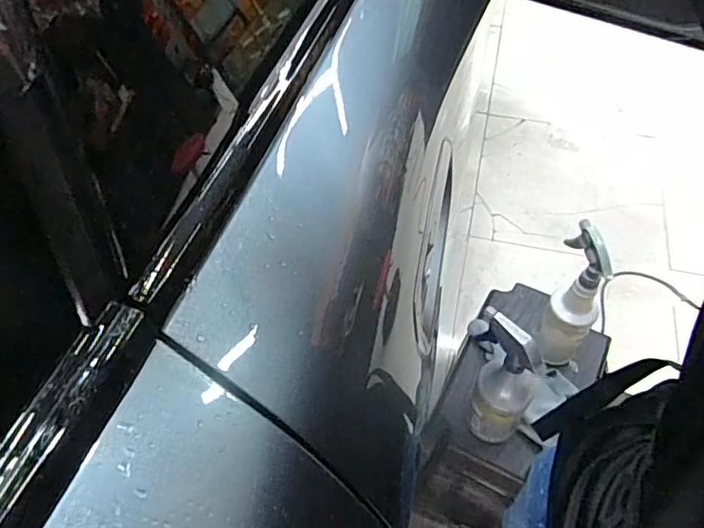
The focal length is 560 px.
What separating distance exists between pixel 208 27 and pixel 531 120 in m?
1.924

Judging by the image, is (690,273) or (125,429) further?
(690,273)

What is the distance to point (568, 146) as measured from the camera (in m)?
2.126

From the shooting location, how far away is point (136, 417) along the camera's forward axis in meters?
0.263

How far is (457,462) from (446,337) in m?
0.630

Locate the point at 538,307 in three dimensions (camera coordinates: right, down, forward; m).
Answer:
(0.388, 0.090, 1.176)

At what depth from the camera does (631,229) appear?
1847mm

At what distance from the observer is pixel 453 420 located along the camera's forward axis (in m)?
1.038

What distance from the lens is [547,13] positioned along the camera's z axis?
7.773 ft

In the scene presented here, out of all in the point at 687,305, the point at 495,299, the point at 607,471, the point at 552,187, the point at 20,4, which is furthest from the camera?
the point at 552,187

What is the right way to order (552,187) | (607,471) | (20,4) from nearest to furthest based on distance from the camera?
(20,4)
(607,471)
(552,187)

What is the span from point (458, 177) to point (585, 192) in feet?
1.474

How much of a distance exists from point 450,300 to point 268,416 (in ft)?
4.697

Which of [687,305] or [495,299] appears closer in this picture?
[495,299]

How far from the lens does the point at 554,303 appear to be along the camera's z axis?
0.985 m

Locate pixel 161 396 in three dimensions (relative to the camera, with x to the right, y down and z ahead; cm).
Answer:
(-9.2, 6.4, 27.3)

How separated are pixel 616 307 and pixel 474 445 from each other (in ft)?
2.748

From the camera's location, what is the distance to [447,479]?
1.121 metres

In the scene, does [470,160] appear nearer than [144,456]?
No

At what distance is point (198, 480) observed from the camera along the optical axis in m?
0.263

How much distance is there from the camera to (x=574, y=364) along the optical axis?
3.571 ft

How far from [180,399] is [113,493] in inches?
1.95

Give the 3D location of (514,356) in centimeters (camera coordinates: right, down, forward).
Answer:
(23.6, 13.4, 81.7)
